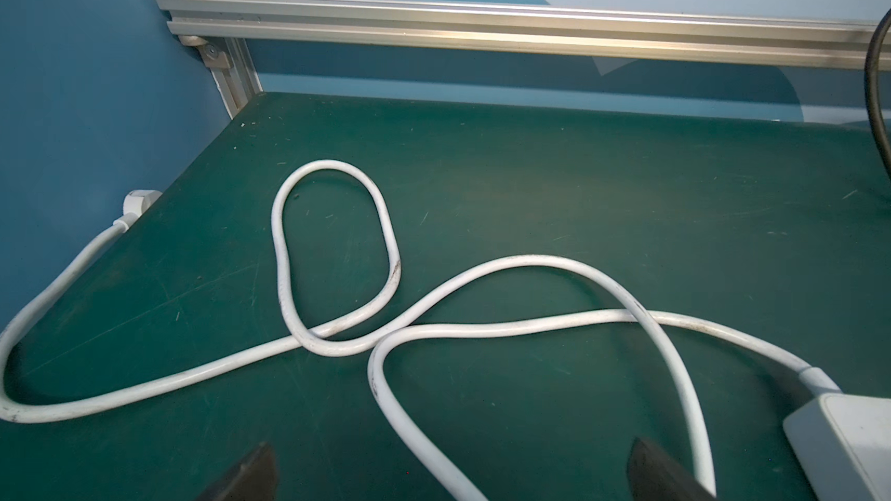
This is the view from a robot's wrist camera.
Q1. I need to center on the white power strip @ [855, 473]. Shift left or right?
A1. right

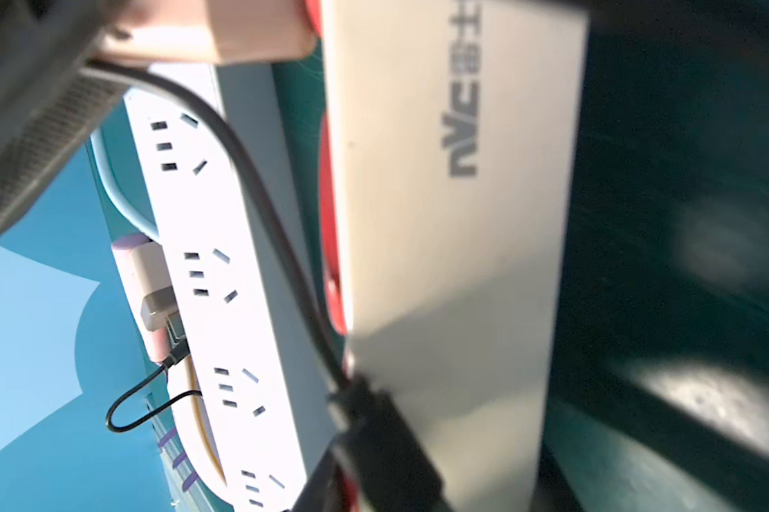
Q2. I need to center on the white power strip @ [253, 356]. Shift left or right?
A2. left

